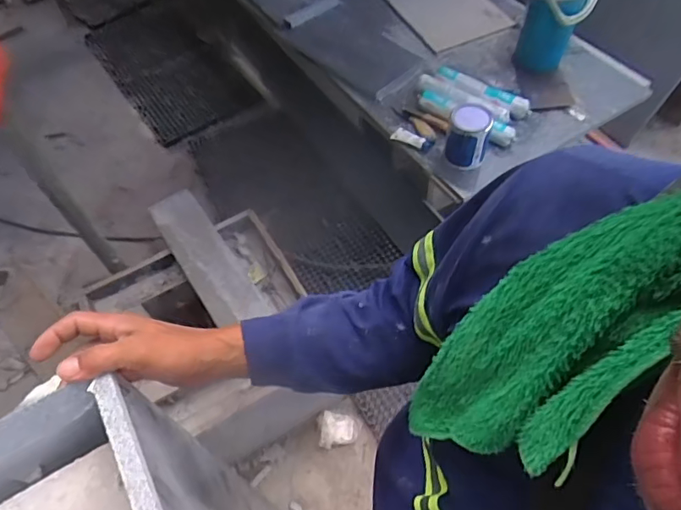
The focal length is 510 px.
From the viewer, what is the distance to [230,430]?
4.838 feet

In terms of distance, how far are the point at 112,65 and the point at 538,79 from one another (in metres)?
1.99

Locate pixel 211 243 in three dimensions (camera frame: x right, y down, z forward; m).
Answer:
(-0.368, -0.034, 1.456)

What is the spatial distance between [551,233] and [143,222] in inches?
71.84

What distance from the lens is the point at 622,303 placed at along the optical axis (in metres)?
0.22

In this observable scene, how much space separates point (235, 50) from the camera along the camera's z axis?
96.63 inches

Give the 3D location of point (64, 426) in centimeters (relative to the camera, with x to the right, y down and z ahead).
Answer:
(-24.8, 15.4, 45.6)

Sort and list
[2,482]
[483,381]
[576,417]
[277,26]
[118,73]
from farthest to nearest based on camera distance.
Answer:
[118,73]
[277,26]
[2,482]
[483,381]
[576,417]

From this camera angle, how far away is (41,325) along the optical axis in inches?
68.12

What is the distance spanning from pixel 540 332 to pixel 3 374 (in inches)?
72.81

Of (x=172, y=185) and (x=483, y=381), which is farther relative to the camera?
(x=172, y=185)

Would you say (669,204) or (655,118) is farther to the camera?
(655,118)

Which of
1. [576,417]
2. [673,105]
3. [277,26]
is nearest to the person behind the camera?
[576,417]

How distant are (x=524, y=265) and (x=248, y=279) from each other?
1215 mm

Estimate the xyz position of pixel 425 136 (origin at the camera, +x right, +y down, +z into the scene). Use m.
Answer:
(0.217, -0.302, 1.312)

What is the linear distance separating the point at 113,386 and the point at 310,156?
172.9cm

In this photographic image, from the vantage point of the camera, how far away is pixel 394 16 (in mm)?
1616

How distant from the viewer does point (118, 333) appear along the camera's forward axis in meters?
0.47

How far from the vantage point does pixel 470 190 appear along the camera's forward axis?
1234mm

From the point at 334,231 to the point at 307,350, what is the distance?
1414 mm

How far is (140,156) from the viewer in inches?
85.91

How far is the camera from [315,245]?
1.87 m

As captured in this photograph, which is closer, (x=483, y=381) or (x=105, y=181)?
(x=483, y=381)
